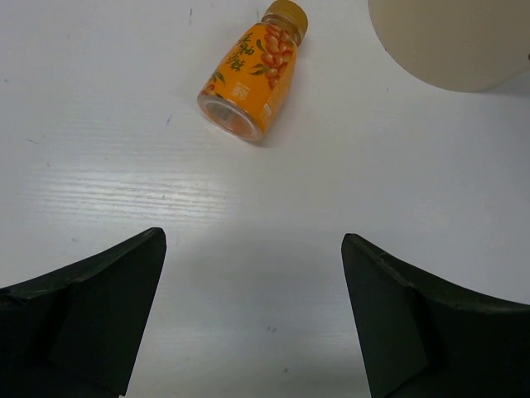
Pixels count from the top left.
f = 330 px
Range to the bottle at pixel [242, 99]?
9.6 inches or so.
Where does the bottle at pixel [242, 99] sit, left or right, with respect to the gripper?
Pretty sure it's left.
